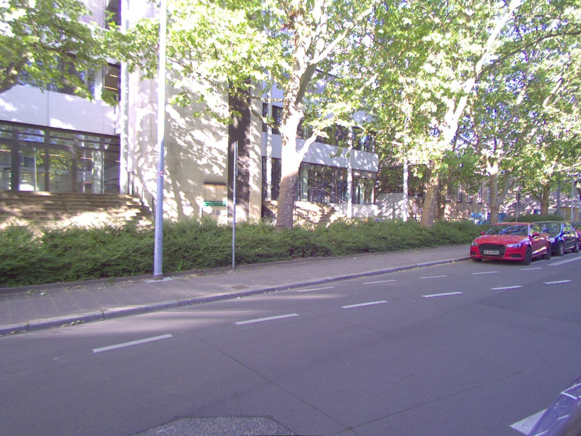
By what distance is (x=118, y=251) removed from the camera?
312 inches

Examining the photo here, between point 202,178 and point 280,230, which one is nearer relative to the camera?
point 280,230

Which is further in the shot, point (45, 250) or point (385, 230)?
point (385, 230)

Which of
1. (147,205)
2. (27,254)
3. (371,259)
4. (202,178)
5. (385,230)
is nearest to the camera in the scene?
(27,254)

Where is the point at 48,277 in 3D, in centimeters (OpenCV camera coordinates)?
(-467, 110, 685)

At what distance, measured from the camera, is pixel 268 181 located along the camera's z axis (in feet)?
70.3

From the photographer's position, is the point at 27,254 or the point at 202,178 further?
the point at 202,178

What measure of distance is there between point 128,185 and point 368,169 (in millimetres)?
22826

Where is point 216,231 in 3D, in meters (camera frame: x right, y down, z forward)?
(-2.17, 0.38, 10.48)

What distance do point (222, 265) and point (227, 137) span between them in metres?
10.6

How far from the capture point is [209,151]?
1775cm

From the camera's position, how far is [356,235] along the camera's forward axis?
13435 millimetres

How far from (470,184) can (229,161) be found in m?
39.5

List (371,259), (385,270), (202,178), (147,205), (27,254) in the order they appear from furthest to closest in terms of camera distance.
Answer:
(202,178) > (147,205) > (371,259) > (385,270) > (27,254)

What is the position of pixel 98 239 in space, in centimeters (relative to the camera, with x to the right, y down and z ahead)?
(-452, 48, 842)

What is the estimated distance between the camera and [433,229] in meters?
16.6

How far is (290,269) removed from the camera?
9743 millimetres

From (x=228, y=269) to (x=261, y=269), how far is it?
2.76ft

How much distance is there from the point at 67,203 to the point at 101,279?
26.3ft

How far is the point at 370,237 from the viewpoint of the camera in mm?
13992

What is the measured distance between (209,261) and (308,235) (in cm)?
355

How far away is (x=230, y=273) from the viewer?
8824 mm

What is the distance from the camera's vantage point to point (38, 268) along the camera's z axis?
6.77 metres
